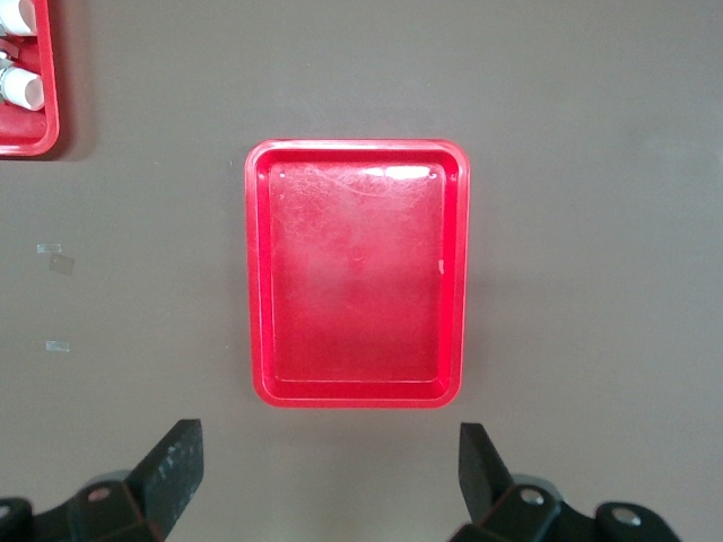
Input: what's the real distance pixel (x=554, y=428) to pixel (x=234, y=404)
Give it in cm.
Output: The straight-line distance between pixel (x=554, y=428) and pixel (x=234, y=404) is 43.7 cm.
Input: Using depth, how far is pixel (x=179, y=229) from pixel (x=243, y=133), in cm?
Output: In the real scene, pixel (x=179, y=229) and pixel (x=243, y=133) are separated by 14.7 cm, point to point.
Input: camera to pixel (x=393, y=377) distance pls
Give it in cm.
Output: In this image, the depth of pixel (x=393, y=377) is roughly 58.2 cm.
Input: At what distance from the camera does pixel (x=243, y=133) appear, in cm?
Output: Looking through the camera, pixel (x=243, y=133) is about 53.4 cm away.
